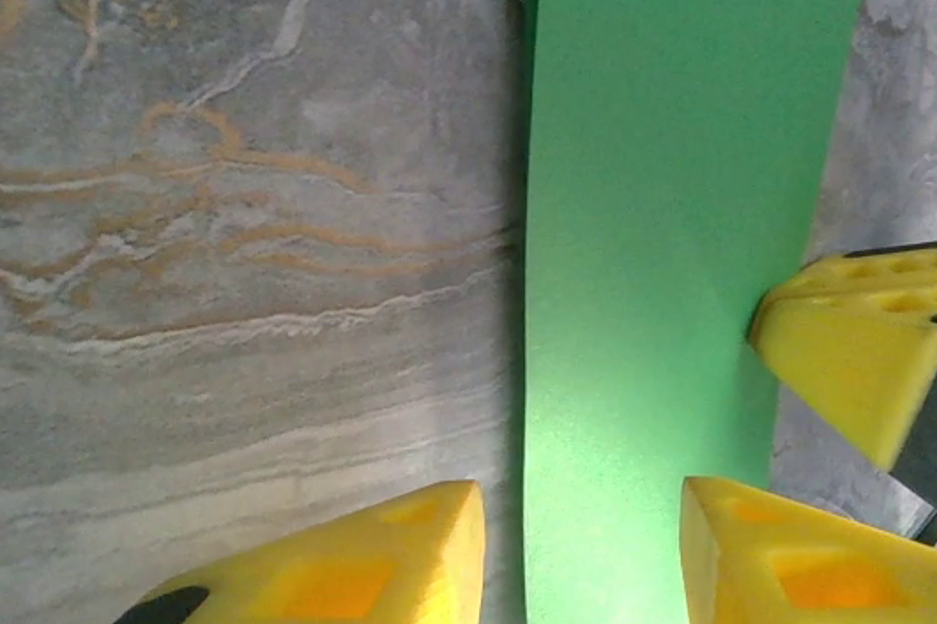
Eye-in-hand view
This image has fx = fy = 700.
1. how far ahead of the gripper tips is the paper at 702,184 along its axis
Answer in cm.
Roughly 6.0 centimetres ahead of the tips.
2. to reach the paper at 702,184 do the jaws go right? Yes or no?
Yes.
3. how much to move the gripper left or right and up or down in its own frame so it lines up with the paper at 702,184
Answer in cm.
The gripper should go 2.4 centimetres to the right and 2.6 centimetres up.
